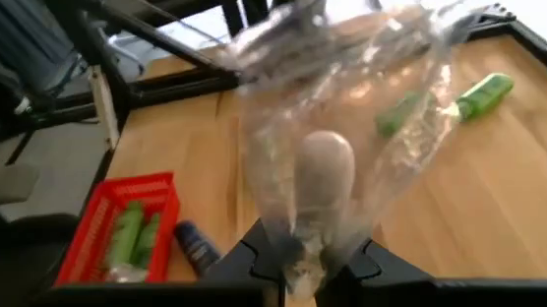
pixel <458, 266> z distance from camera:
33.1 centimeters
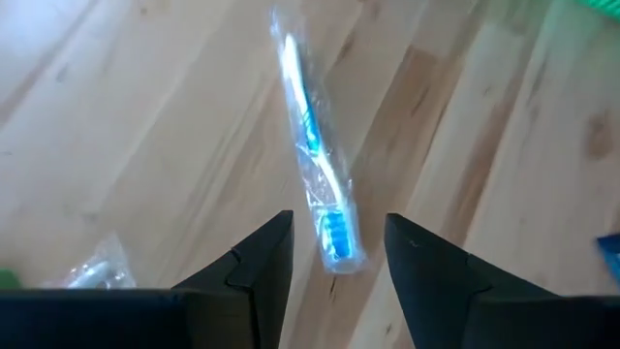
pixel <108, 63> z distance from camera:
22.2 centimeters
